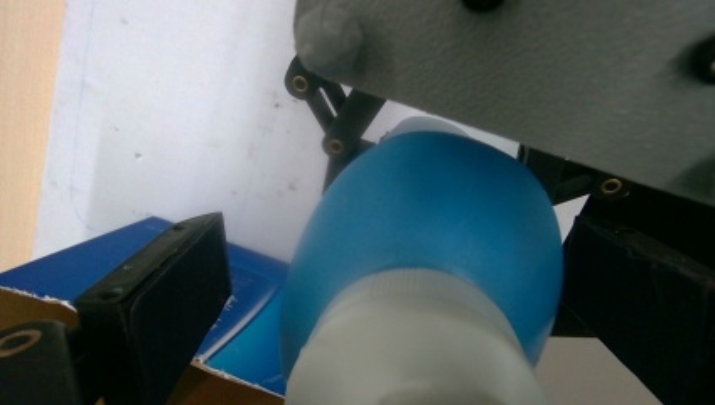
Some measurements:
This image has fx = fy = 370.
the spot at (21, 280) or the spot at (88, 102) in front:
the spot at (21, 280)
distance from camera to the spot at (280, 27):
31.8 centimeters
which farther the spot at (78, 228) or the spot at (346, 113):
the spot at (78, 228)
